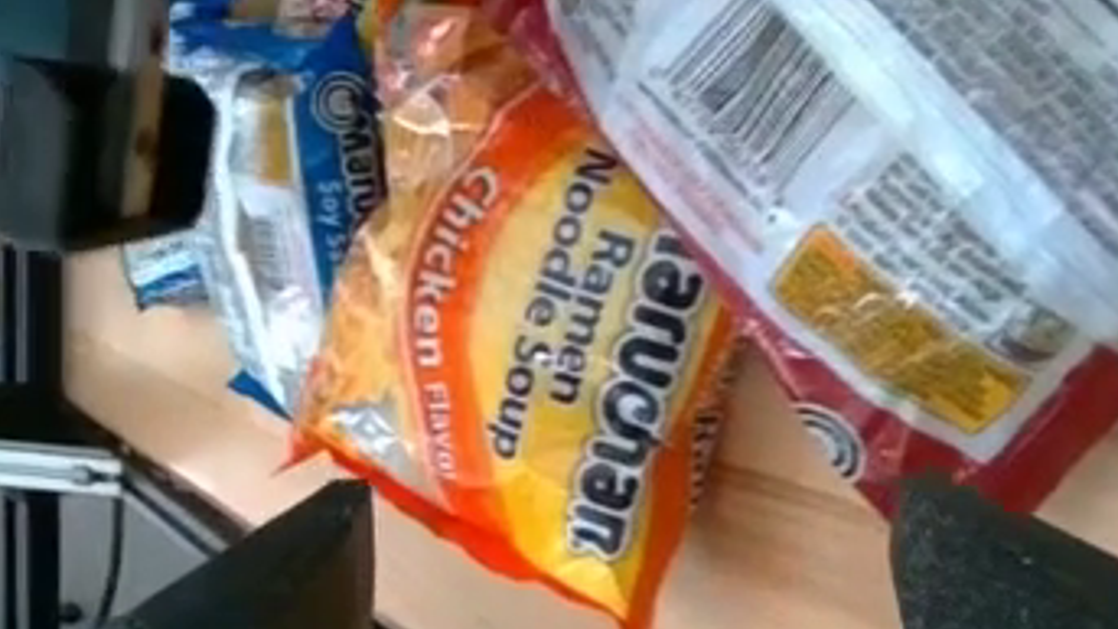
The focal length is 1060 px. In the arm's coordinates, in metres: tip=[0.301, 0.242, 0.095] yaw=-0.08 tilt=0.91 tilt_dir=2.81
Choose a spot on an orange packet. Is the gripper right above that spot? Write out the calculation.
Orange packet: pixel (506, 376)
Where the gripper would land: (999, 423)
Error right in the image ~ -0.101 m
Error up in the image ~ -0.006 m, after correcting for the viewing angle (in raw pixels, the point is above the landing spot)
Image right, in the arm's axes = (cos(yaw), sin(yaw)) = (cos(-0.08), sin(-0.08)) = (0.997, -0.080)
Image up, in the arm's axes = (-sin(yaw), cos(yaw)) = (0.080, 0.997)
Move = error right * image right + error up * image up = -0.101 * (0.997, -0.080) + (-0.006) * (0.080, 0.997) = (-0.101, 0.002) m
Target = tip + move = (0.301, 0.242) + (-0.101, 0.002) = (0.200, 0.244) m
Distance to move = sqrt((-0.101)**2 + 0.002**2) = 0.101 m
Lined up (within 0.02 m)? 0.101 >= 0.02, so no
